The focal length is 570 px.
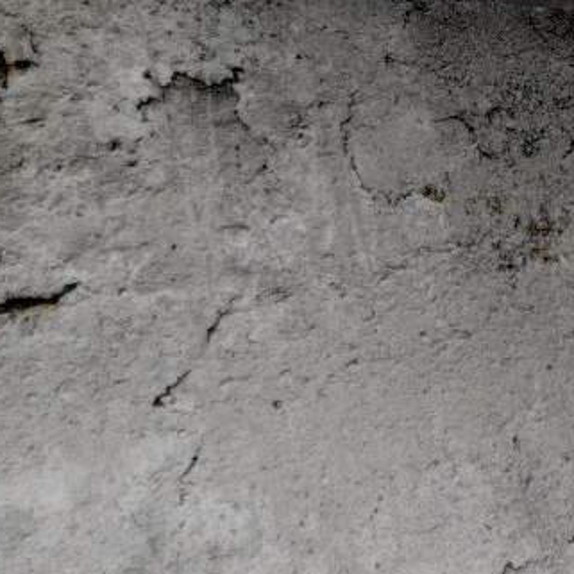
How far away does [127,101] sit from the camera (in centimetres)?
296

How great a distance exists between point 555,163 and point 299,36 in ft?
5.94

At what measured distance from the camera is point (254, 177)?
3050mm

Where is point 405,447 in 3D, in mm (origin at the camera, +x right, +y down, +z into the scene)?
(628, 854, 2876)

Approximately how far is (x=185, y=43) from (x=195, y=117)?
394 mm

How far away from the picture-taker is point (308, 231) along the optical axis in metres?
3.06

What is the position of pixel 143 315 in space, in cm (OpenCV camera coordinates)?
(-63, 15, 270)

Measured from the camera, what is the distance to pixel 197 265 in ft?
9.30

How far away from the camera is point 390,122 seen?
11.2ft

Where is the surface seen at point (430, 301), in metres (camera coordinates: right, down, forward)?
(0.82, 0.09, 3.16)

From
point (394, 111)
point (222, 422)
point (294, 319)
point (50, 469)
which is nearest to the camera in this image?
point (50, 469)

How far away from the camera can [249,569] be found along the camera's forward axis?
2499 mm

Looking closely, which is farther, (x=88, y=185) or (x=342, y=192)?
(x=342, y=192)

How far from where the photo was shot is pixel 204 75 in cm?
313

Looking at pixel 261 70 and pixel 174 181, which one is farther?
pixel 261 70

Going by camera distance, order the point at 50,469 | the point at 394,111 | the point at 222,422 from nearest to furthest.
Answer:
the point at 50,469, the point at 222,422, the point at 394,111

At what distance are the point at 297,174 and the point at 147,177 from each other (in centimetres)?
76

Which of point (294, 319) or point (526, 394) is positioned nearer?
point (294, 319)

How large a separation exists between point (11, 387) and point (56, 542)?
0.66 m

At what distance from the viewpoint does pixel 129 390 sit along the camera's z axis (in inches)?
102

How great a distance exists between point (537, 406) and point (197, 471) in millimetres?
1987

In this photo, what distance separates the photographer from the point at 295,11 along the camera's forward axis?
3405 millimetres

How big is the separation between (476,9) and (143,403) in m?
3.23
